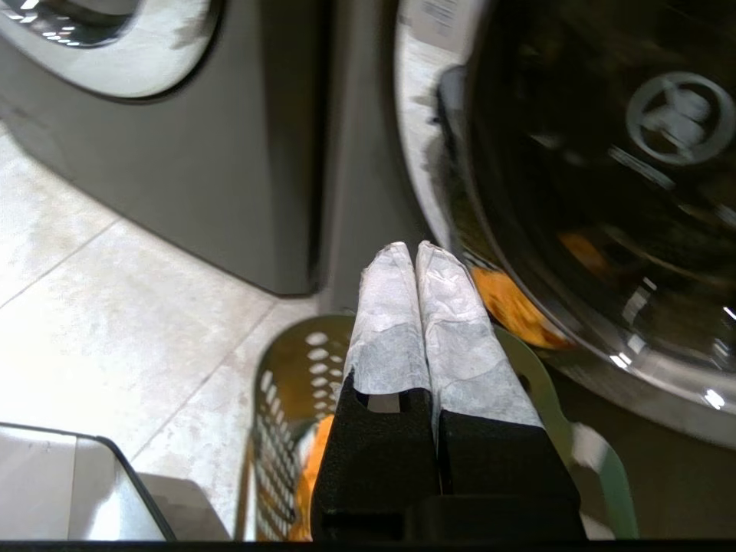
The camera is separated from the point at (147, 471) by 0.666 m.
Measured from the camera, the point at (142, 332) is 0.772 m away.
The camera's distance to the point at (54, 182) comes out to 0.945 m.
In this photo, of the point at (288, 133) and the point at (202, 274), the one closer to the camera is the point at (288, 133).
